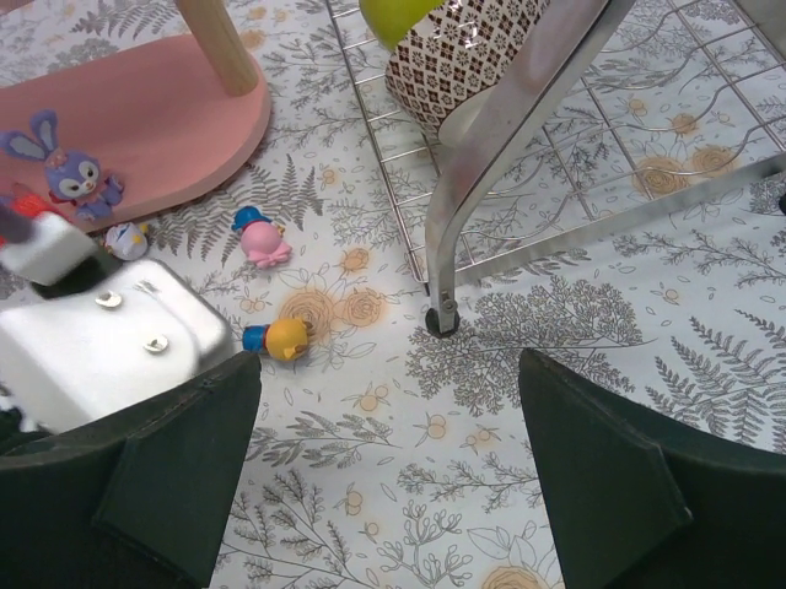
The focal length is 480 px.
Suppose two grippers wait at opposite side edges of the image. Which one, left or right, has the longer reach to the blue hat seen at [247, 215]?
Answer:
Right.
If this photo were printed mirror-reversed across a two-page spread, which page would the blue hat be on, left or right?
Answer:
Right.
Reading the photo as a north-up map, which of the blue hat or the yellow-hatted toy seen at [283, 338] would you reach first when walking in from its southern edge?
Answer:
The yellow-hatted toy.
